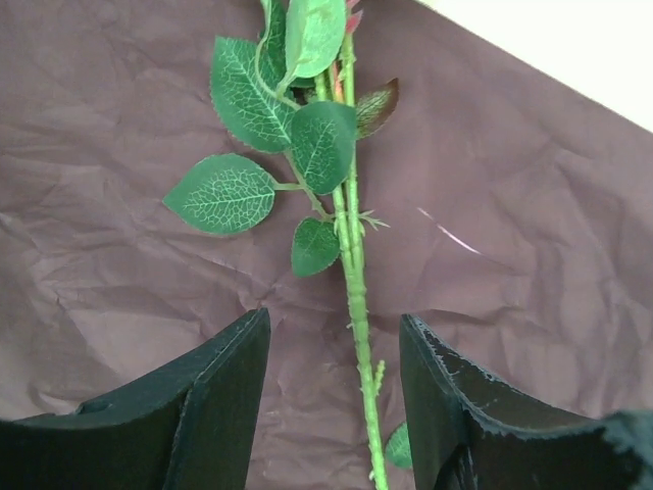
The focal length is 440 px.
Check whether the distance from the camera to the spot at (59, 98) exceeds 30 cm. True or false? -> false
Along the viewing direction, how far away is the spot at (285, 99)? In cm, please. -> 16.4 cm
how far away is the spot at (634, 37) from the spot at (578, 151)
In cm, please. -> 5.6 cm
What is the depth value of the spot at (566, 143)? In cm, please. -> 18.3 cm
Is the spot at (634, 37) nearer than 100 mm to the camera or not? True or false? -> false
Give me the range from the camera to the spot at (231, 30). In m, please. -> 0.187 m
